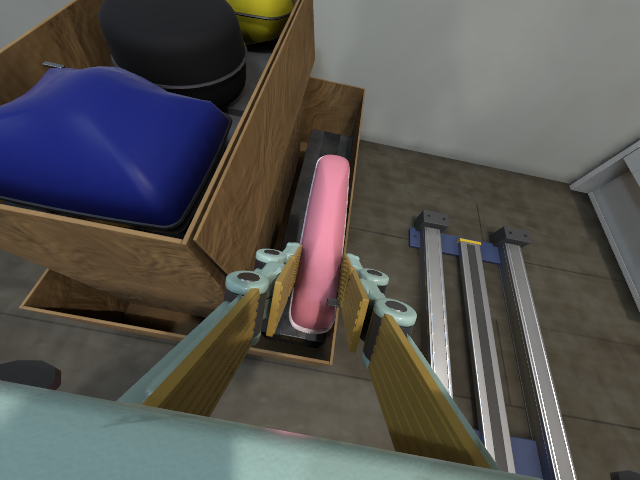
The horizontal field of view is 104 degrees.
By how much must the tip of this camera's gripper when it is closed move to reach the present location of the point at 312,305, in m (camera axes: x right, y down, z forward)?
(-0.005, 0.023, -0.006)

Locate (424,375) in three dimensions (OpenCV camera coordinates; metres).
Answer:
(0.033, 0.043, 0.080)

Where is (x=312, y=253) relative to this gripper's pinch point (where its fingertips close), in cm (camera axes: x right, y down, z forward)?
(-0.6, -1.7, 0.7)

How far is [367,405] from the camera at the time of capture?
0.504 m

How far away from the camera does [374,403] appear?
507 millimetres

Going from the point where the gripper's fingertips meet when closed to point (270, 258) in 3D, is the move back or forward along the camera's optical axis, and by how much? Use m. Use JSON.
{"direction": "back", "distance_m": 0.035}

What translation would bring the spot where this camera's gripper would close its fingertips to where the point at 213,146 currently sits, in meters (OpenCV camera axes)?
(-0.112, -0.127, 0.067)

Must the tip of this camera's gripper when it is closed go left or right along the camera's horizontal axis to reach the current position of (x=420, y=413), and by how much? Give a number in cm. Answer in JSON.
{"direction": "right", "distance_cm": 3.1}

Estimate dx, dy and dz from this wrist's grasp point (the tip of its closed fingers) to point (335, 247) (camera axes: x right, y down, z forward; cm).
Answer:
(1.4, -2.2, 1.2)

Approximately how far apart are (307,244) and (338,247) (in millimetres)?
27

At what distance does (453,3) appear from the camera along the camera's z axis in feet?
1.723

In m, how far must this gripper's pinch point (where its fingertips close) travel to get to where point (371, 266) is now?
0.468

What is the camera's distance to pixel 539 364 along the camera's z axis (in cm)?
54.1

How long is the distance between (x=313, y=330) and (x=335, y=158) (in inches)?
6.87

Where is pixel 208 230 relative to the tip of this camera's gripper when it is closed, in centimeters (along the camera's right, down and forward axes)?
(-9.0, -3.6, 0.4)

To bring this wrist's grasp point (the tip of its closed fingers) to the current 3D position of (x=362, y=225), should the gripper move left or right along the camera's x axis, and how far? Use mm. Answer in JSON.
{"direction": "right", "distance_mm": 119}

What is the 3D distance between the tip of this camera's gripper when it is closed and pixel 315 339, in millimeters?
270

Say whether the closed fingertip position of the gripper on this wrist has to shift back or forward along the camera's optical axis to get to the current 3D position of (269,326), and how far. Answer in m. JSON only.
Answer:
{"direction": "back", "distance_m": 0.065}

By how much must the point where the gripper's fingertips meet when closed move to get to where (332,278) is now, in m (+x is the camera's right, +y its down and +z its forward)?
(0.011, 0.003, 0.002)
